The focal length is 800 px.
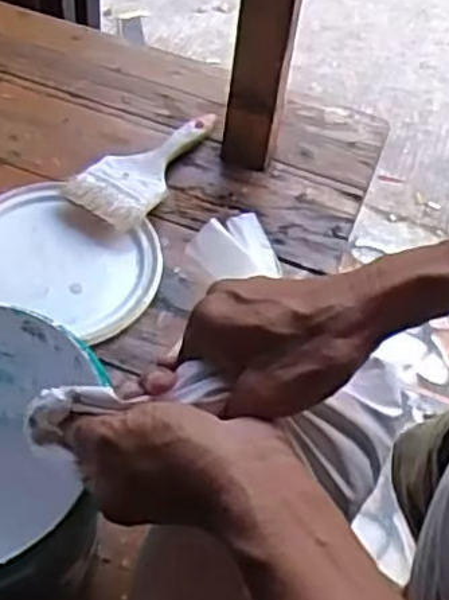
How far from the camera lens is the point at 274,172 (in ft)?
2.604

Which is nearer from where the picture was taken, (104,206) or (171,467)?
(171,467)

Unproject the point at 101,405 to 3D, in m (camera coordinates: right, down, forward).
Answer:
(-0.059, 0.049, 0.382)

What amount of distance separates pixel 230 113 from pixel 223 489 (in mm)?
501

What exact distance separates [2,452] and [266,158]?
1.251 ft

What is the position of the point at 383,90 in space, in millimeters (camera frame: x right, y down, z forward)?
(455, -600, 2256)

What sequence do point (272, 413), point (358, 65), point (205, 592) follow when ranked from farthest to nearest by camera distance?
point (358, 65) → point (205, 592) → point (272, 413)

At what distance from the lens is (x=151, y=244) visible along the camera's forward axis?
712 millimetres

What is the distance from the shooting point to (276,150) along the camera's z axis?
809 mm

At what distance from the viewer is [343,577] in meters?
0.314

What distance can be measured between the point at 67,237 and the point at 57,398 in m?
0.334

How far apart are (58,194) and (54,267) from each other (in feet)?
0.279

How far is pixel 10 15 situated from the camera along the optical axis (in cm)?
90.5

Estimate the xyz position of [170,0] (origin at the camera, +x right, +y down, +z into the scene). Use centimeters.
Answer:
(-17.0, -93.7, 241.5)

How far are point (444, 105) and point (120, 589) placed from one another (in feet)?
6.438

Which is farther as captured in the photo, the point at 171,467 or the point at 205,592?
the point at 205,592

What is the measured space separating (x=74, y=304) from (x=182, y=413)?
337 millimetres

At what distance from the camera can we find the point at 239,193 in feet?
2.520

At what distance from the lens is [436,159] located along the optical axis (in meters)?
2.094

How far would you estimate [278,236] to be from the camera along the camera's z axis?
742 mm

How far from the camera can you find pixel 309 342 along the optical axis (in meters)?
0.351

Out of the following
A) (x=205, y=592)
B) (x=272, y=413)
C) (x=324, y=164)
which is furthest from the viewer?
(x=324, y=164)

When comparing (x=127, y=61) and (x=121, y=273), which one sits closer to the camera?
(x=121, y=273)
